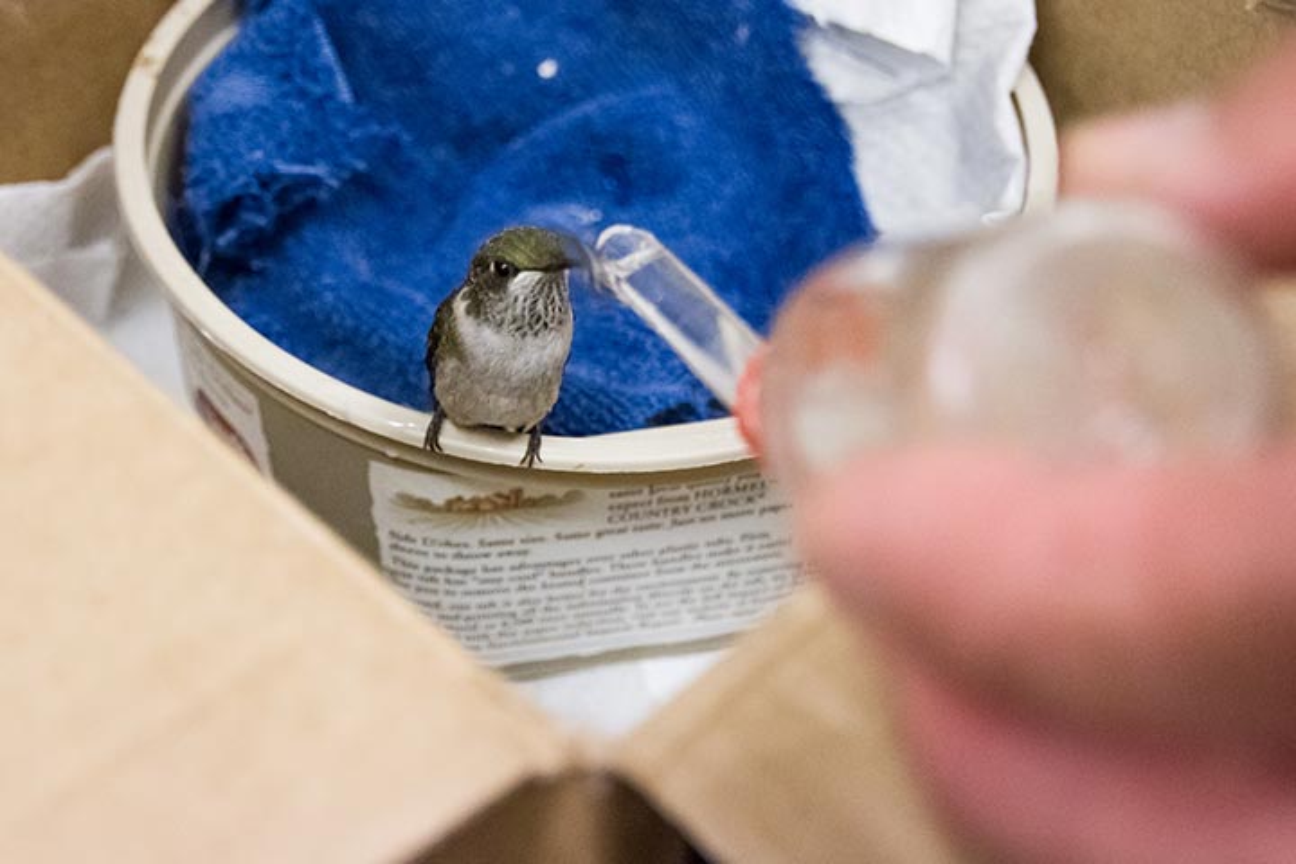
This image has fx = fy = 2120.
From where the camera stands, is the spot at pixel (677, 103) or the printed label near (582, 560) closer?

the printed label near (582, 560)

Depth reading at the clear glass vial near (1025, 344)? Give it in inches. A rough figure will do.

8 inches

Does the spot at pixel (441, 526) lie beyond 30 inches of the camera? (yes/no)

no

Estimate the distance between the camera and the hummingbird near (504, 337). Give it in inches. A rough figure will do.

13 inches

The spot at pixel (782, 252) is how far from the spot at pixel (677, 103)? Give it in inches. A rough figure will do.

2 inches

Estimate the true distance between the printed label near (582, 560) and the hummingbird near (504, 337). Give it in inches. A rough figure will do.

2 inches

